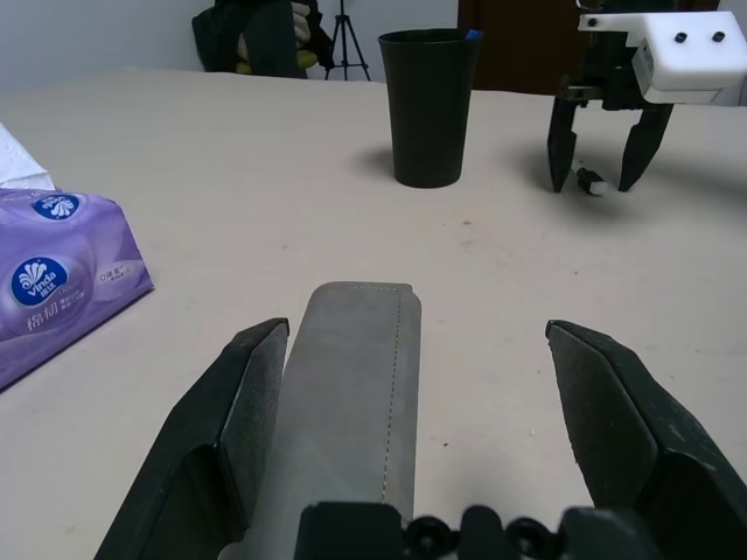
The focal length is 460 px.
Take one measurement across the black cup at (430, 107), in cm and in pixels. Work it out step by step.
Physical span ≈ 13.3 cm
Edges: (430, 29), (430, 187)
Span in the image = 187 − 29 = 158 px
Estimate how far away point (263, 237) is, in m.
0.34
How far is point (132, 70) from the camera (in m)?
1.01
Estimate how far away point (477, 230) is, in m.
0.33
